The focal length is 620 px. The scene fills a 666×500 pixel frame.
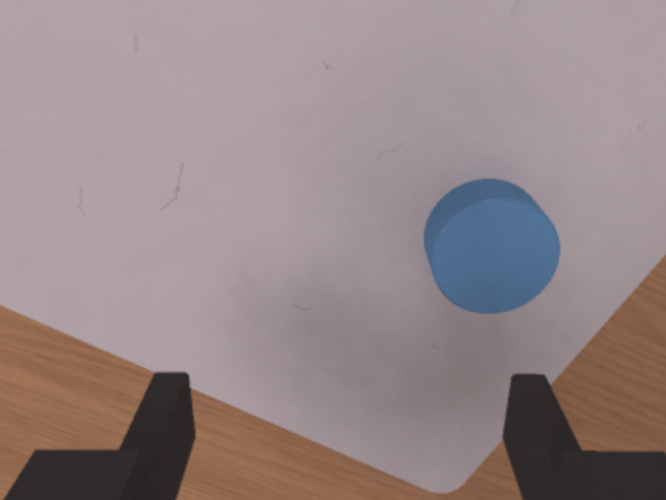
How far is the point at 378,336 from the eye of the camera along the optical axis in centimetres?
28.4

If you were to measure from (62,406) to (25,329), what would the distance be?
0.144 feet

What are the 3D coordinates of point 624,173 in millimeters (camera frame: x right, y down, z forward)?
(121, -32, 251)

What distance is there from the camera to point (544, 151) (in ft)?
0.810

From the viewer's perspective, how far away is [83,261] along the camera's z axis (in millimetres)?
267

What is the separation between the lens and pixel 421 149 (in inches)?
9.71

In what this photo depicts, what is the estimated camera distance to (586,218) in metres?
0.260

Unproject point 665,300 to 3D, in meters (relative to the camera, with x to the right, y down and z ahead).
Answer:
(0.153, 0.023, 0.279)

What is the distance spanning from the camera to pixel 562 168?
9.85 inches

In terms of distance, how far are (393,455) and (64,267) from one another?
0.593ft

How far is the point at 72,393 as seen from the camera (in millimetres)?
299

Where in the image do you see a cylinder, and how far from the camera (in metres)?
(491, 246), 0.238 metres

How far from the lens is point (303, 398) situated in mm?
299
